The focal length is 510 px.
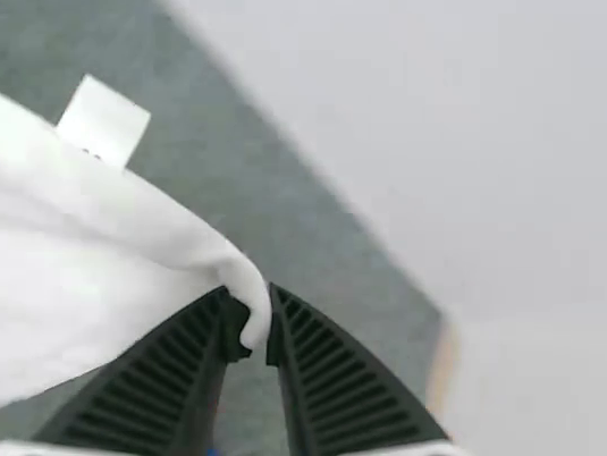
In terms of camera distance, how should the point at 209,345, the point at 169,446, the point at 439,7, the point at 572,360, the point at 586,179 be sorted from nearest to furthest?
the point at 169,446 < the point at 209,345 < the point at 439,7 < the point at 586,179 < the point at 572,360

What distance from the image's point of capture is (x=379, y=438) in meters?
0.084

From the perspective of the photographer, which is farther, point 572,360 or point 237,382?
point 572,360

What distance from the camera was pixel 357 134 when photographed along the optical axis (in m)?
0.434

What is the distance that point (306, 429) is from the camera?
87 mm

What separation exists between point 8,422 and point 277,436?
8.18 inches

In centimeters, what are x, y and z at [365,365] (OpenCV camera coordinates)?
(1.2, 2.7, 10.0)

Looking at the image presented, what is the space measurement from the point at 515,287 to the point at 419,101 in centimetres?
23.9

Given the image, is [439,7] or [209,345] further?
[439,7]

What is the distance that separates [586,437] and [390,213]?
0.886ft

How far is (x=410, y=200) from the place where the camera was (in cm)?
47.4

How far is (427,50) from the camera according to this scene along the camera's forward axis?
355 mm

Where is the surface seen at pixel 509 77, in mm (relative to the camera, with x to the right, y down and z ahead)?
(140, -102, 349)

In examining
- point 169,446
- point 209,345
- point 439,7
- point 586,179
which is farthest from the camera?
point 586,179

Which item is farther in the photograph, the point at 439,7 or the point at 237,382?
the point at 237,382

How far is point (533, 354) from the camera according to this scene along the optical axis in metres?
0.552

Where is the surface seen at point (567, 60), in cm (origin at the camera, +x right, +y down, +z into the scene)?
(16.7, -10.6, 32.6)

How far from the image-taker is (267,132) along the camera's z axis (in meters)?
0.456

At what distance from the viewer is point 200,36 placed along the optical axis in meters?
0.412

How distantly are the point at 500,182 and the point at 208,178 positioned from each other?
9.35 inches

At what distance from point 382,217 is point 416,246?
0.166ft

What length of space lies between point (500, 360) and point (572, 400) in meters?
0.083

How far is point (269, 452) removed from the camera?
41.0 centimetres
